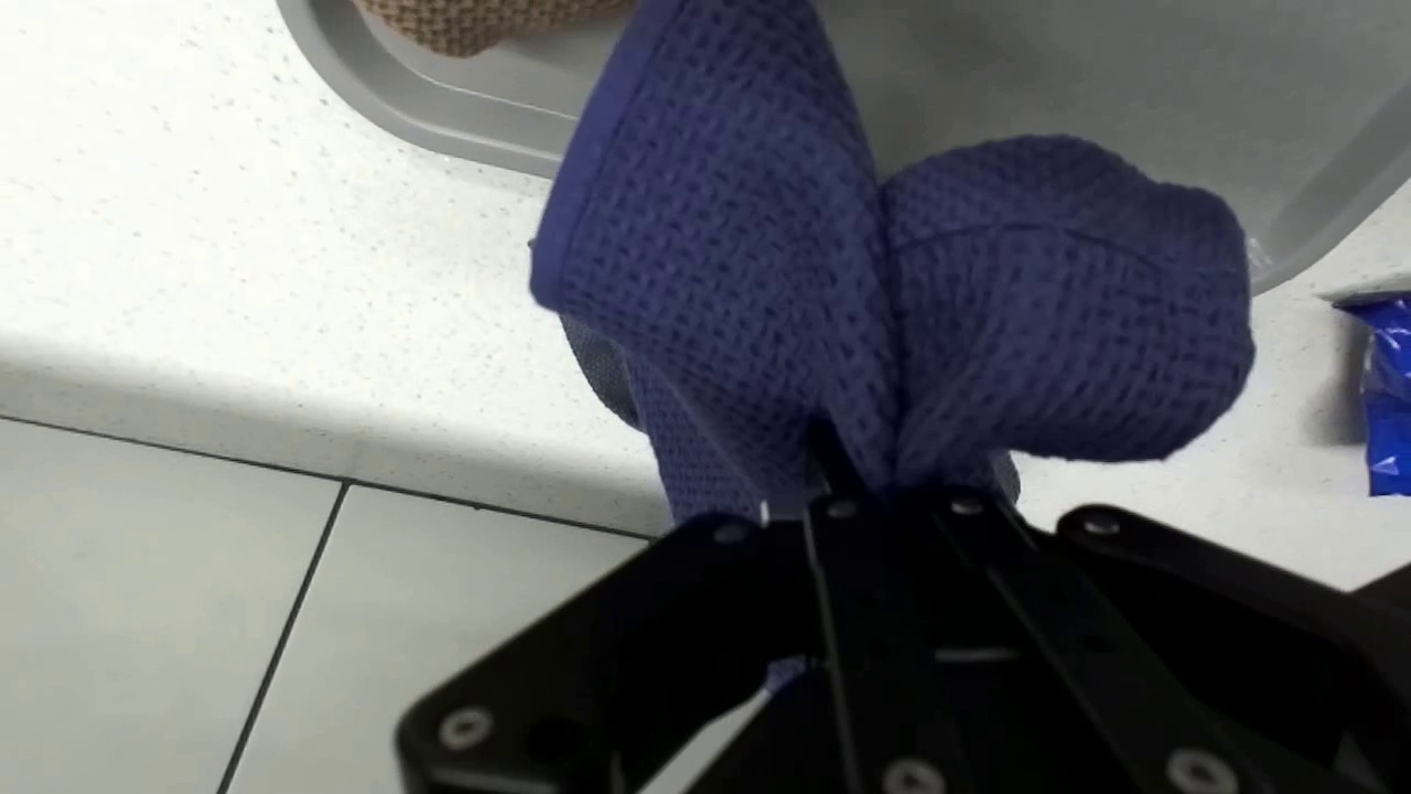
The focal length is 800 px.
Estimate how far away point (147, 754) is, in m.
0.402
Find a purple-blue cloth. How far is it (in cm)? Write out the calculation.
Location: (987, 307)
Edge pixels: (534, 268), (1236, 220)
Apparent size = sqrt((1236 - 534)^2 + (268 - 220)^2) = 704 px
True size: about 12.4 cm
Distance from the camera = focal length * true size / apparent size = 800 * 12.4 / 704 = 14.1 cm
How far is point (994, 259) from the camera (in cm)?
13.2
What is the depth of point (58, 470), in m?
0.472
